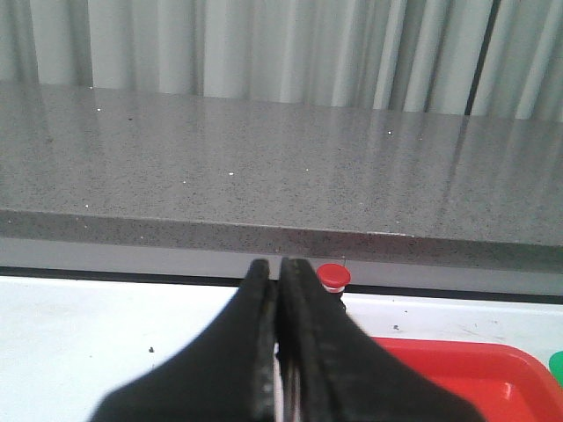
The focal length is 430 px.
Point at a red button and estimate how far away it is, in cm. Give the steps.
Pixel: (333, 275)
Edges: (322, 265), (344, 286)
Apparent size = sqrt((344 - 322)**2 + (286 - 265)**2) = 30 px
Real size ~ 3.6 cm
Depth = focal length * real size / apparent size = 430 * 3.6 / 30 = 51.6 cm
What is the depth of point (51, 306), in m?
0.510
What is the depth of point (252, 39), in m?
1.082
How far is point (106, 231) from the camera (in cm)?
53.4
